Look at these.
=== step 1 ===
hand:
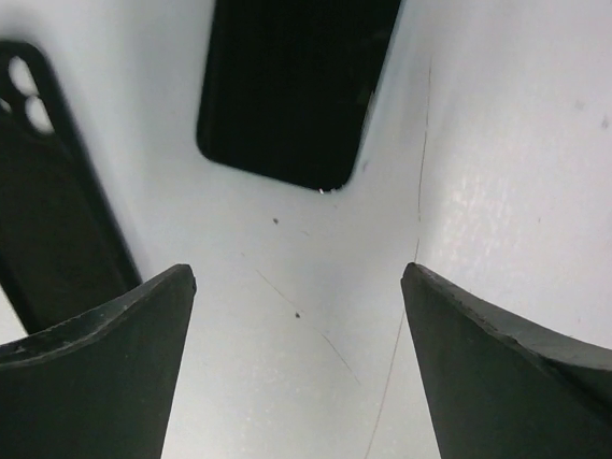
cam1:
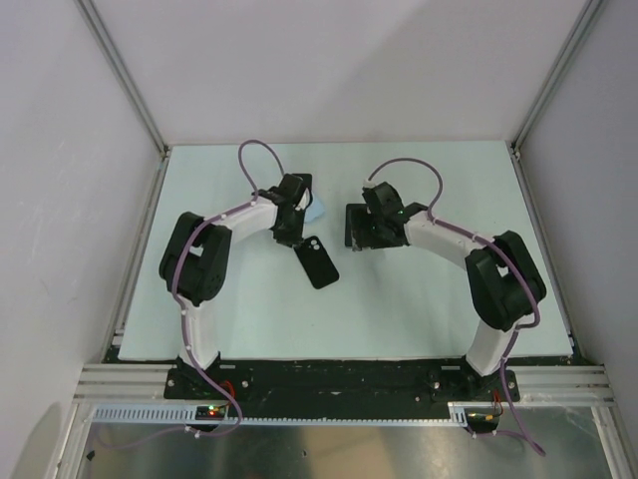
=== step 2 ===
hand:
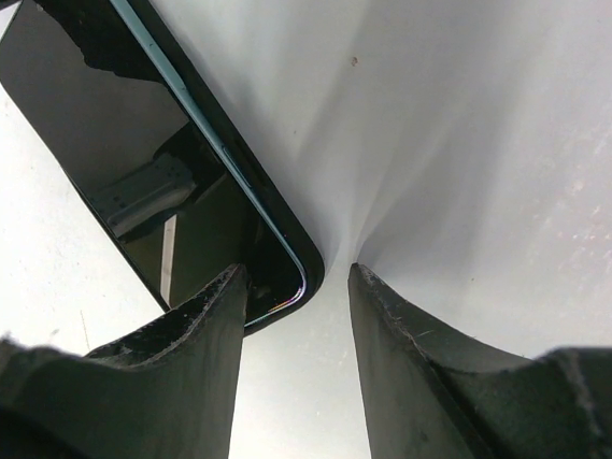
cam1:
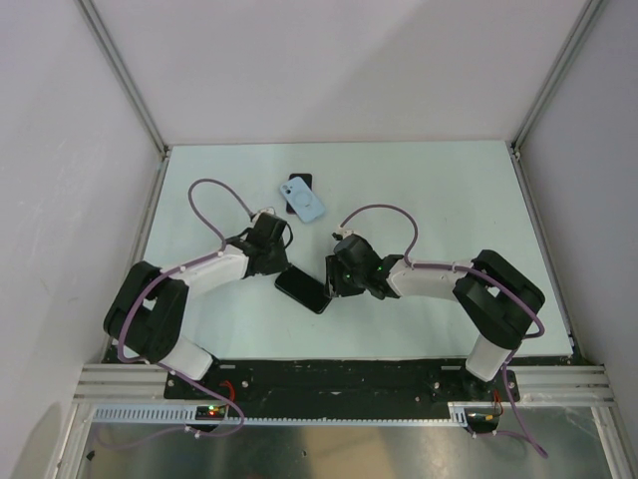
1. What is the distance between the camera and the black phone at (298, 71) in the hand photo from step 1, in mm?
178 millimeters
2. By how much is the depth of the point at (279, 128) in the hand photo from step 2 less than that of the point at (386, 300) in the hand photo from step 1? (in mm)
53 millimeters
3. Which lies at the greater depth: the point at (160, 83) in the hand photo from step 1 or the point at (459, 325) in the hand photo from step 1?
the point at (160, 83) in the hand photo from step 1
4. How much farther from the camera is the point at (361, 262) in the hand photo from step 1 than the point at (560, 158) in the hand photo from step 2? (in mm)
82 millimeters
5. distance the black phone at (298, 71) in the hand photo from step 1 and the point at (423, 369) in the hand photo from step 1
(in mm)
124 millimeters
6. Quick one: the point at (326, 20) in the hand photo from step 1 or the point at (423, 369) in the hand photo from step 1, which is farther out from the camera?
the point at (326, 20) in the hand photo from step 1
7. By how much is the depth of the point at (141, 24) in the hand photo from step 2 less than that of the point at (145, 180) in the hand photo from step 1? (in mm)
58 millimeters
